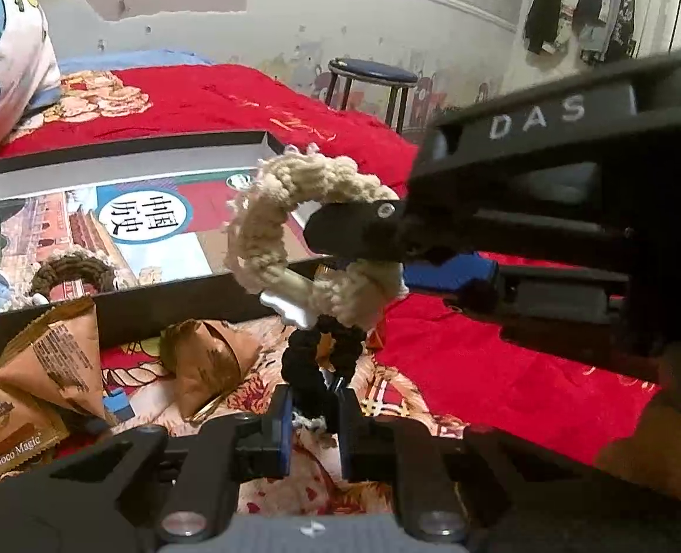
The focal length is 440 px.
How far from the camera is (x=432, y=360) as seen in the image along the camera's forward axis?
0.26 m

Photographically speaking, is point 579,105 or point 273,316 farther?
point 273,316

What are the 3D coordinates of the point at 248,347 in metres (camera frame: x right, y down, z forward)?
(-0.046, 0.036, 0.216)

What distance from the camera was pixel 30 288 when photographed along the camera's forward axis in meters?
0.22

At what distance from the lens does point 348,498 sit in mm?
179

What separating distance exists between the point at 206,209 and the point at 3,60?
0.31 meters

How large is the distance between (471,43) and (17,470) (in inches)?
104.34

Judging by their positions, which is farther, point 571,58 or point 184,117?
point 571,58

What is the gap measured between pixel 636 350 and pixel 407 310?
204mm

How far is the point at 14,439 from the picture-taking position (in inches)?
6.02

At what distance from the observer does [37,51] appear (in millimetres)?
414

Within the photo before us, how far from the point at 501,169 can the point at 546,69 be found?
2985 millimetres

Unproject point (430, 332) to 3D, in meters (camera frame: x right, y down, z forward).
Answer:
(0.059, 0.036, 0.280)

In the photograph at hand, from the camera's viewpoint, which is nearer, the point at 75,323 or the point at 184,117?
the point at 75,323

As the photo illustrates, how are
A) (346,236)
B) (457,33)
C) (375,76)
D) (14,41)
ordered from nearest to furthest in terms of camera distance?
(346,236)
(14,41)
(375,76)
(457,33)

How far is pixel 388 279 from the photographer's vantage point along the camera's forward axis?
140 millimetres

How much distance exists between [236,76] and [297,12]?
0.87 metres

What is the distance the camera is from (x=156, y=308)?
22.2 centimetres

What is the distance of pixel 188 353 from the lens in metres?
0.20

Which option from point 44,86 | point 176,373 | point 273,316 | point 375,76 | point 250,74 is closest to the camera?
point 176,373

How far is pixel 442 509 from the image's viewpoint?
62 mm

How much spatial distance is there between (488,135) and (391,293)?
71 mm

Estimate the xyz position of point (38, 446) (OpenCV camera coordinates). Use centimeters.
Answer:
(-14.1, 7.9, 15.8)
